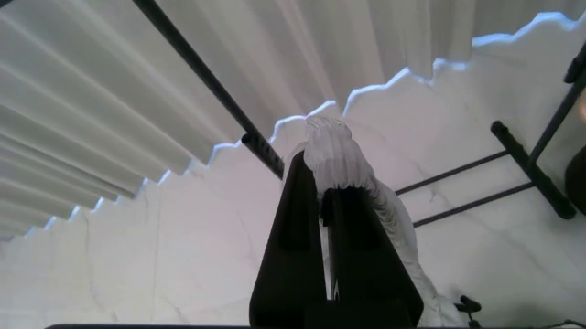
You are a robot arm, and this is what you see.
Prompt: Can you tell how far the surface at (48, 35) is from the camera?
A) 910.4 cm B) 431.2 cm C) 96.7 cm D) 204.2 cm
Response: C) 96.7 cm

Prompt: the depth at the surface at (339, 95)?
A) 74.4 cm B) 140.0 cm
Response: B) 140.0 cm

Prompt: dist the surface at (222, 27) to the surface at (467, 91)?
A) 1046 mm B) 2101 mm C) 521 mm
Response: A) 1046 mm

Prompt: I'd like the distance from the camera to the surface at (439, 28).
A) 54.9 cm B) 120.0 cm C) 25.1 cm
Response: B) 120.0 cm

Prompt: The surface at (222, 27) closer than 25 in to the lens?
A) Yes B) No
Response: B) No

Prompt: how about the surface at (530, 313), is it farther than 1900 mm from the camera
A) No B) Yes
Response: A) No

